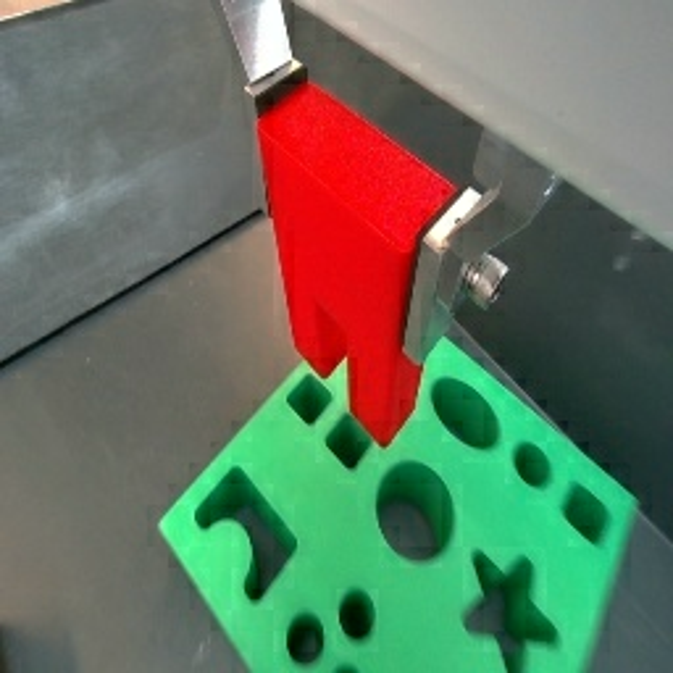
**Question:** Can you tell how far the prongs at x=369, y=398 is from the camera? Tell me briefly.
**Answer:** I'd estimate 6.8 inches.

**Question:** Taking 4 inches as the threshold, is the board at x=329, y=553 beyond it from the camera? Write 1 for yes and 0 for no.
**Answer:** 1

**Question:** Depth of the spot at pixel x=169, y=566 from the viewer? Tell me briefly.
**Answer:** I'd estimate 11.6 inches.

